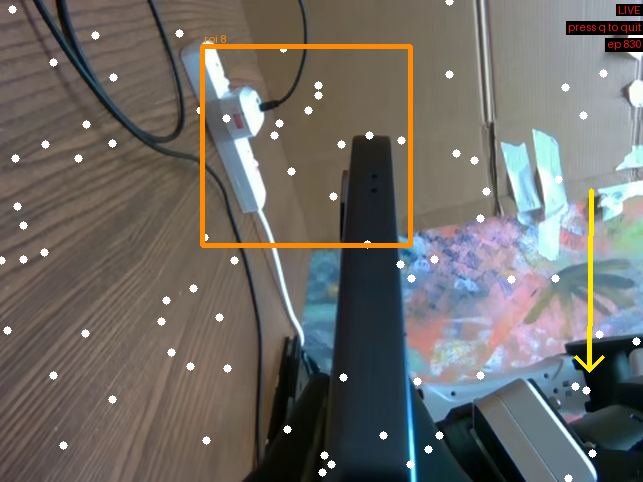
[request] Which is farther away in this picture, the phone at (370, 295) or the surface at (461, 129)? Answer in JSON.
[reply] {"result": "surface at (461, 129)"}
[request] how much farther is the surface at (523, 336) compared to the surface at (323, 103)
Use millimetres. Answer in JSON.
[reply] {"result_mm": 283}
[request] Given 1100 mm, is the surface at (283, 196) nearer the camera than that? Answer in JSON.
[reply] {"result": true}
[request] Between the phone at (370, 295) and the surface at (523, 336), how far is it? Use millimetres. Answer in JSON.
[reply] {"result_mm": 1255}
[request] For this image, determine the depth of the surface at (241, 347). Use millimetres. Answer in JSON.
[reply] {"result_mm": 481}
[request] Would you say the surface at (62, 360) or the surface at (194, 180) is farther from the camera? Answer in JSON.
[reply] {"result": "surface at (194, 180)"}
